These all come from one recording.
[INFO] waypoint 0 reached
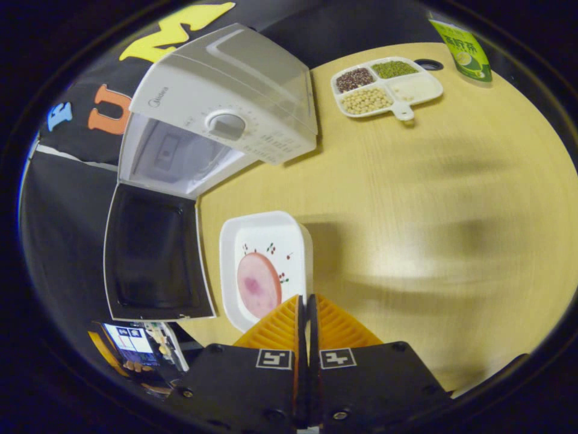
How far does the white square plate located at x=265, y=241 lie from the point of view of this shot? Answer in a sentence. The white square plate located at x=265, y=241 has a depth from the camera of 0.213 m.
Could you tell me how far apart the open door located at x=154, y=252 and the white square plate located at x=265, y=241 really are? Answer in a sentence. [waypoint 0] The segment joining the open door located at x=154, y=252 and the white square plate located at x=265, y=241 has a length of 0.348 m.
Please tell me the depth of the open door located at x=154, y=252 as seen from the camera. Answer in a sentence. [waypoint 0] From the lens, the open door located at x=154, y=252 is about 0.378 m away.
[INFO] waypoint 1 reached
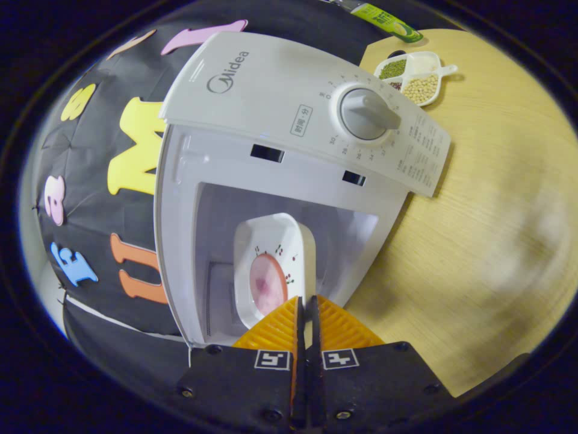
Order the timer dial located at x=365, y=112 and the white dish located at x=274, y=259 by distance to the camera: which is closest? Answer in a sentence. Between the timer dial located at x=365, y=112 and the white dish located at x=274, y=259, the one more in the foreground is the timer dial.
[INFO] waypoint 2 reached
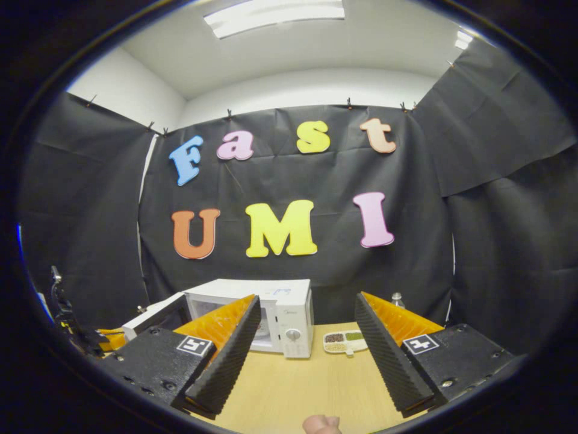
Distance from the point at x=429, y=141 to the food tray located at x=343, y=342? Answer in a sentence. A string stretched from the food tray located at x=343, y=342 to the point at x=429, y=141 would measure 1.250 m.
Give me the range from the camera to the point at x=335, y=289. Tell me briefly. The camera depth at the point at x=335, y=289 is 0.843 m.
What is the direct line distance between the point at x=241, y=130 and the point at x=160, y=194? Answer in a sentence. From the point at x=241, y=130 to the point at x=160, y=194 it is 0.692 m.
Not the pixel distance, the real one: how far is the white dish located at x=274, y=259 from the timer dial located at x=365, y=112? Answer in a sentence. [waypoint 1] The distance from the white dish located at x=274, y=259 to the timer dial located at x=365, y=112 is 0.168 m.
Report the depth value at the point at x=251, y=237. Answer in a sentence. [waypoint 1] The photo places the point at x=251, y=237 at a depth of 0.230 m.
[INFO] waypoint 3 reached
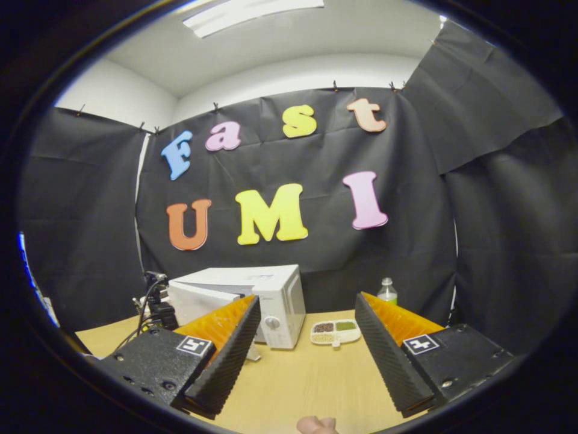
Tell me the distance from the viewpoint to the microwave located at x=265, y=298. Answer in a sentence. The microwave located at x=265, y=298 lies at roughly 0.467 m from the camera.
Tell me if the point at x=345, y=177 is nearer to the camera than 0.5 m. nope
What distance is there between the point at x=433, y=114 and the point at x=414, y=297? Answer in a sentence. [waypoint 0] The 3D distance between the point at x=433, y=114 and the point at x=414, y=297 comes to 0.238 m.
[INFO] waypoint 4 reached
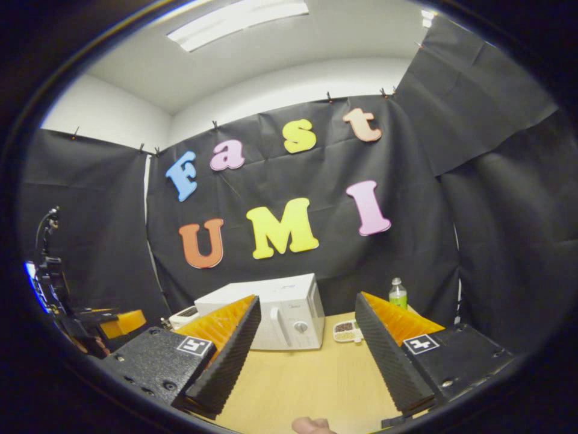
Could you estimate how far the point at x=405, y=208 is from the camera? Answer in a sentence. From the lens, the point at x=405, y=208 is about 0.864 m away.
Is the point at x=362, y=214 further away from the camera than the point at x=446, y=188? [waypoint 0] yep
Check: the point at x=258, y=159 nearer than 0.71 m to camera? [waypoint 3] nope
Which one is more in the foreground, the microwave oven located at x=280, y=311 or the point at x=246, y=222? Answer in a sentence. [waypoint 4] Of the microwave oven located at x=280, y=311 and the point at x=246, y=222, the camera is closer to the microwave oven located at x=280, y=311.
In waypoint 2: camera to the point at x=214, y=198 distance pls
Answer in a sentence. The point at x=214, y=198 has a depth from the camera of 1.022 m.
